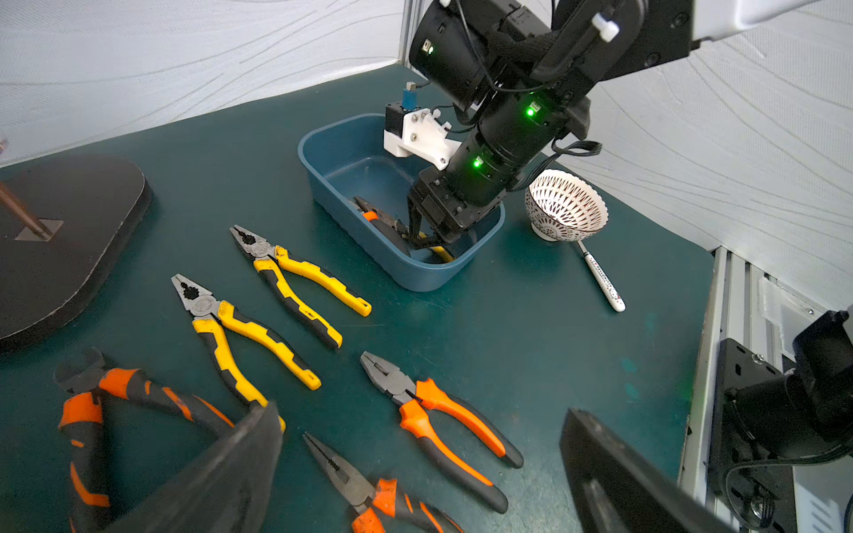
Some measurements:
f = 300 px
Question: Is the blue storage box @ x=348, y=161 positioned on the left of my jaws? (Y/N)
Answer: Y

Question: i want the orange-handled pliers @ x=413, y=396 where the blue storage box @ x=348, y=161 is. how far left/right, up/down and forward/back in camera terms? Answer in centimetres.
Answer: Left 9.9 cm / up 24.5 cm / forward 16.7 cm

